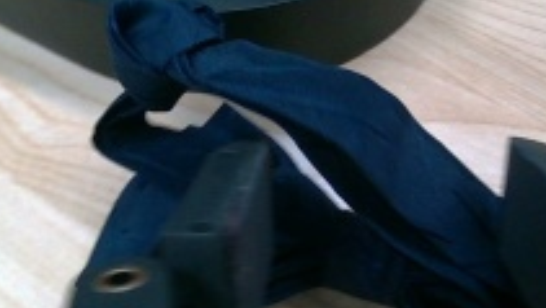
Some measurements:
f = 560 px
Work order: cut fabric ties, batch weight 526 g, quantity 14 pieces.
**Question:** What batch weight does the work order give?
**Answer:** 526 g

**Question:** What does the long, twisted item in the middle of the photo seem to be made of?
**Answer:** It seems to be made of fabric.

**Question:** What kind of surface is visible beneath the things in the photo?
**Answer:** A light wood-grain surface

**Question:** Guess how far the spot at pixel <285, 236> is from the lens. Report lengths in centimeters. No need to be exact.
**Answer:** 11 centimeters

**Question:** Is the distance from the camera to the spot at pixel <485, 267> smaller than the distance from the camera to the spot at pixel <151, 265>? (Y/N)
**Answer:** N

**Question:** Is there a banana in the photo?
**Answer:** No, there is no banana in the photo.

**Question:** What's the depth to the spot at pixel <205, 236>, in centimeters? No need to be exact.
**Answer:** 7 centimeters

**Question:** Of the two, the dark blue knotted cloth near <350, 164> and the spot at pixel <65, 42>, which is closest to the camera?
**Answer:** The dark blue knotted cloth near <350, 164>

